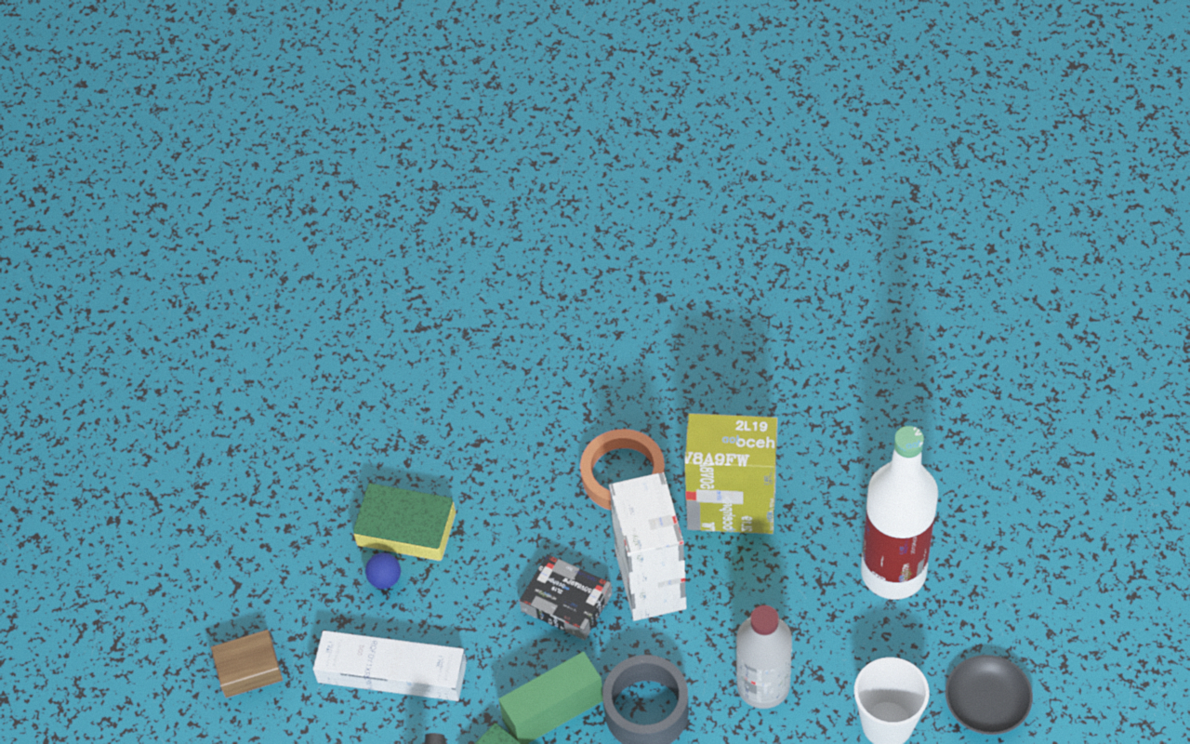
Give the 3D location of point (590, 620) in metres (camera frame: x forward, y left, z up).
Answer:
(2.733, 0.005, -0.287)

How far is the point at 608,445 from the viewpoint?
9.401ft

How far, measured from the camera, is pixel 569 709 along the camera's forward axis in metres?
2.668

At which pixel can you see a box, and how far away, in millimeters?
[731, 472], 2691 millimeters

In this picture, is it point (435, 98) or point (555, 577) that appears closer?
point (555, 577)

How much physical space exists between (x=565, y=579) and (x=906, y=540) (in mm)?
403

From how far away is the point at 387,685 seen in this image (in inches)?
106.61

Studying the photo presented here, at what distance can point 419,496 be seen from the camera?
2819 millimetres

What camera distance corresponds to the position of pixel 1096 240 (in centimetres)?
300.7

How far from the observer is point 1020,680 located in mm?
2675

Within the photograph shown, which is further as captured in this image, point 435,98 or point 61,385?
point 435,98

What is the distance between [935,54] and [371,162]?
769 mm

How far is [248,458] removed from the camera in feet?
9.512

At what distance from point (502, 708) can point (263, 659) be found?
0.288 meters

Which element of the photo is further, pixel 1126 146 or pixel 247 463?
pixel 1126 146

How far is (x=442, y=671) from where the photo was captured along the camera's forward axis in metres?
2.691

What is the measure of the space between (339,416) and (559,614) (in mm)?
404

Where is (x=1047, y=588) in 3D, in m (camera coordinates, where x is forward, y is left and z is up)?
(2.749, -0.524, -0.251)
